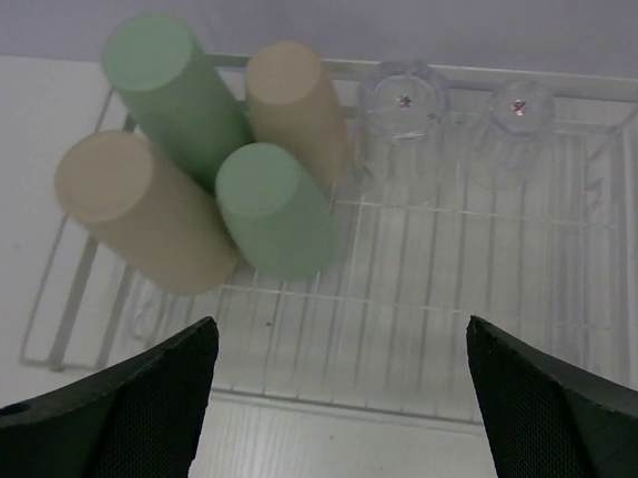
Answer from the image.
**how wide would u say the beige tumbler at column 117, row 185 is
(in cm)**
Probably around 6.5 cm.

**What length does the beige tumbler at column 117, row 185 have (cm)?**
I'd put the beige tumbler at column 117, row 185 at 14.5 cm.

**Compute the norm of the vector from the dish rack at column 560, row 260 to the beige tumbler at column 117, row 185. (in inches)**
Roughly 14.2 in.

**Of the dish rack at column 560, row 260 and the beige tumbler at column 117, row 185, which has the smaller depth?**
That's the beige tumbler.

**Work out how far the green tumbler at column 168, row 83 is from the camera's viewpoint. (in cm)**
26.7 cm.

